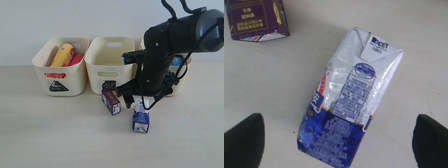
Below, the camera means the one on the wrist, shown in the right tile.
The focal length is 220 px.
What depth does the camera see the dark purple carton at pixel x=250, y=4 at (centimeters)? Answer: The depth is 15.8 centimeters.
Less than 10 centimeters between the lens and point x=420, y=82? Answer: No.
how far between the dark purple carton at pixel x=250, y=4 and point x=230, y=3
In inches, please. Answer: It comes to 0.6 inches.
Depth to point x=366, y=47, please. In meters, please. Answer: The camera is 0.156 meters from point x=366, y=47.
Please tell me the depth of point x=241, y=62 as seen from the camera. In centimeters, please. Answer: Depth: 21.2 centimeters.
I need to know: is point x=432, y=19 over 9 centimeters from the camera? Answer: Yes.
